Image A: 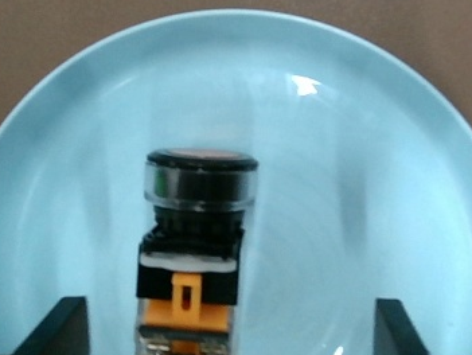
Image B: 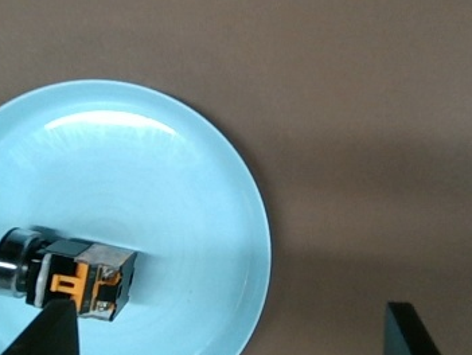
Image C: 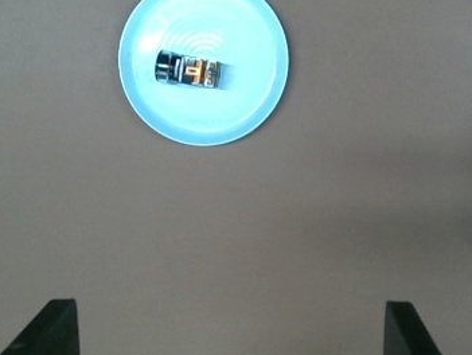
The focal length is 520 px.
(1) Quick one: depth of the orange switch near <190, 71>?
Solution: 0.545 meters
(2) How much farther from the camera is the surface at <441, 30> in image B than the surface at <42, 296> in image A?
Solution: 0.090 meters
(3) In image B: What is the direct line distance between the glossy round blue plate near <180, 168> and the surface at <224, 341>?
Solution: 0.097 meters
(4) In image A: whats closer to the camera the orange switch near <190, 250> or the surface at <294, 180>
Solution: the orange switch near <190, 250>
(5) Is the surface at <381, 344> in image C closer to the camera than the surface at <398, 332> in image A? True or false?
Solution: false
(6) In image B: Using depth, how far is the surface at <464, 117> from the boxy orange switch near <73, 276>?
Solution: 0.226 meters
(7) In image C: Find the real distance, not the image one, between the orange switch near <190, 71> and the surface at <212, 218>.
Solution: 0.172 meters
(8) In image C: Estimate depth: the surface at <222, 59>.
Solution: 0.572 meters
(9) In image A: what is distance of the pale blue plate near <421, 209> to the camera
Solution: 0.174 meters
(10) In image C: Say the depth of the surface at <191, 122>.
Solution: 0.588 meters
